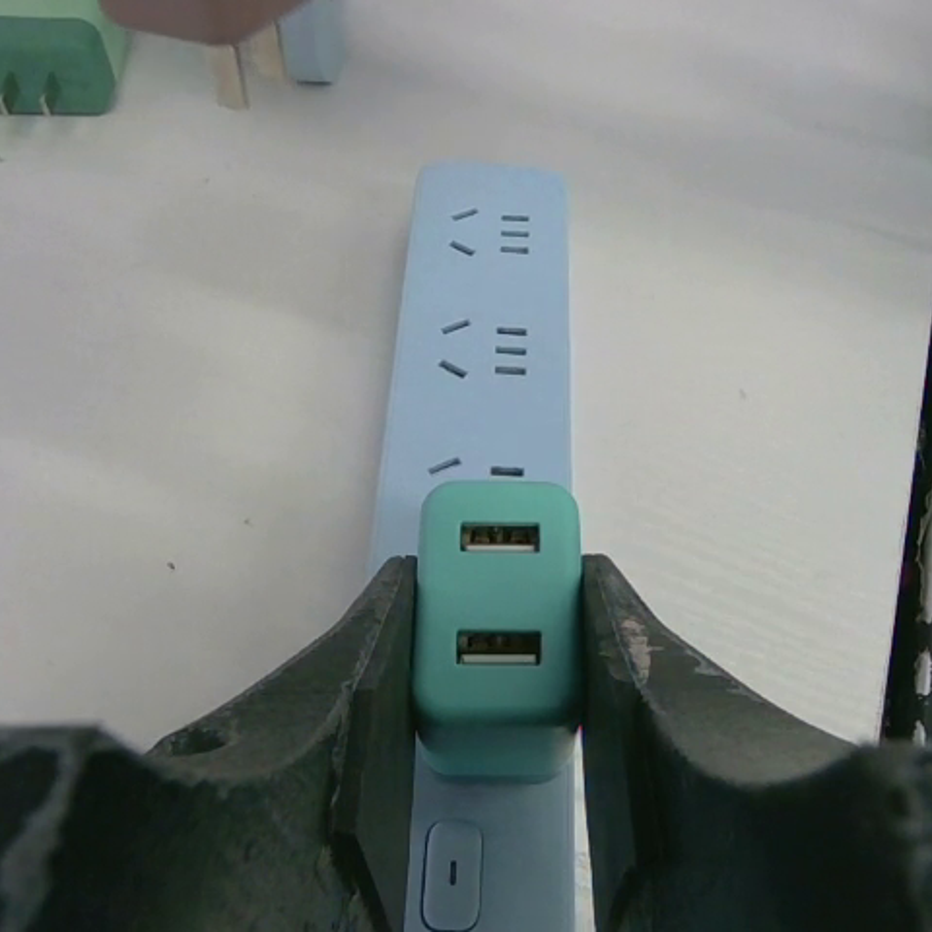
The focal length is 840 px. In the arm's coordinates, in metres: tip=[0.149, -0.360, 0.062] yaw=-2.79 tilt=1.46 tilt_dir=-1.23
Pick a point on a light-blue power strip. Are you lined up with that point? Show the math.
Light-blue power strip: at (480, 364)
Going straight down, the gripper lands at: (502, 573)
Error right in the picture ≈ -0.004 m
Error up in the picture ≈ 0.070 m
Picture right, in the arm's axes = (cos(yaw), sin(yaw)) = (cos(-2.79), sin(-2.79)) = (-0.939, -0.344)
Picture up, in the arm's axes = (-sin(yaw), cos(yaw)) = (0.344, -0.939)
Move = error right × picture right + error up × picture up = -0.004 × (-0.939, -0.344) + 0.070 × (0.344, -0.939) = (0.028, -0.064) m
New position = tip + move = (0.149, -0.360) + (0.028, -0.064) = (0.177, -0.424) m
Length of the move = √(0.028² + (-0.064)²) = 0.070 m
Lined up (within 0.02 m)? 0.070 ≥ 0.02, so no
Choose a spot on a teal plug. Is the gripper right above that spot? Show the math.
Teal plug: at (498, 567)
Going straight down, the gripper lands at: (502, 573)
Error right in the picture ≈ -0.002 m
Error up in the picture ≈ -0.009 m
Picture right, in the arm's axes = (cos(yaw), sin(yaw)) = (cos(-2.79), sin(-2.79)) = (-0.939, -0.344)
Picture up, in the arm's axes = (-sin(yaw), cos(yaw)) = (0.344, -0.939)
Move = error right × picture right + error up × picture up = -0.002 × (-0.939, -0.344) + (-0.009) × (0.344, -0.939) = (-0.001, 0.009) m
New position = tip + move = (0.149, -0.360) + (-0.001, 0.009) = (0.148, -0.351) m
Length of the move = √((-0.001)² + 0.009²) = 0.009 m
Lined up (within 0.02 m)? 0.009 < 0.02, so yes
